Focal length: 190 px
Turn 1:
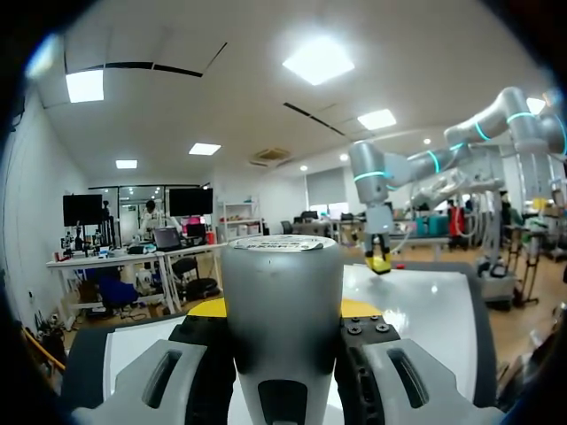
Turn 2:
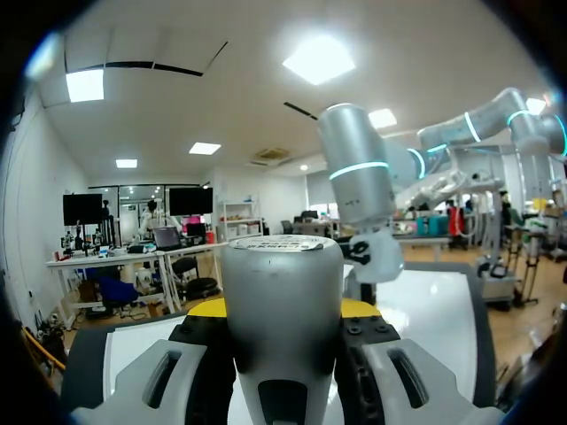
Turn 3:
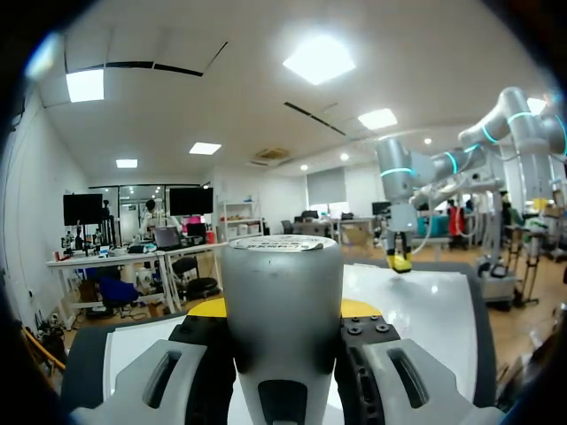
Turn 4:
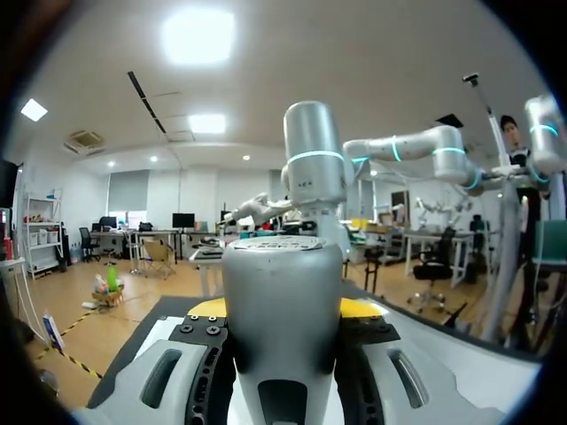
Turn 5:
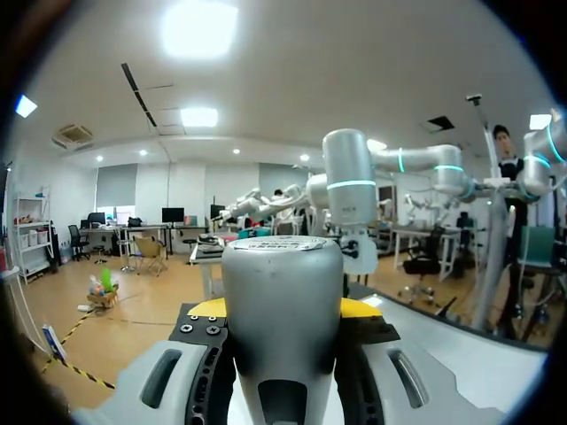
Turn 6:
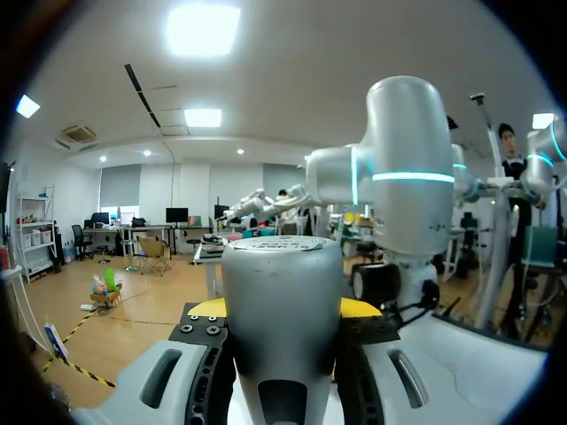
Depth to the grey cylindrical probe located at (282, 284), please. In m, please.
Approximately 0.06 metres.
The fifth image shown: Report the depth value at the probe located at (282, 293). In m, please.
0.06 metres.
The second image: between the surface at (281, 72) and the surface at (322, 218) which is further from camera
The farther one is the surface at (322, 218).
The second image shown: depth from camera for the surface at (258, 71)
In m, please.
That's 1.63 metres.
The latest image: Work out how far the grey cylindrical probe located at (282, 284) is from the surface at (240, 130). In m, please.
~3.76 metres
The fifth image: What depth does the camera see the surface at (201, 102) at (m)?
Depth: 2.10 metres.
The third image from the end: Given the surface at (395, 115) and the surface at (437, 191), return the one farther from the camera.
The surface at (437, 191) is farther.
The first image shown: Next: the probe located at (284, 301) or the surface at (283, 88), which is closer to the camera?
The probe located at (284, 301) is in front.
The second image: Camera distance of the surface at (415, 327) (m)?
Looks like 0.27 metres.
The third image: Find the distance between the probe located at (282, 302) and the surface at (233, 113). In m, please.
Estimated: 3.08 metres.
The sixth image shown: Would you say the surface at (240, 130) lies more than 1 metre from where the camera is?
yes
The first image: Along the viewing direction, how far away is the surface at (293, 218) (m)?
Approximately 6.00 metres.
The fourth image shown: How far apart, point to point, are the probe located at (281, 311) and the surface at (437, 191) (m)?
Best guess: 4.99 metres.
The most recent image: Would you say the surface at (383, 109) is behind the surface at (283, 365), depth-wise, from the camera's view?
yes
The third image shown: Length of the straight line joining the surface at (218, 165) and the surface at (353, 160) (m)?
Best guess: 3.86 metres.
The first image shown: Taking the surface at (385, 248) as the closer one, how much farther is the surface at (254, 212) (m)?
Looks like 4.84 metres.
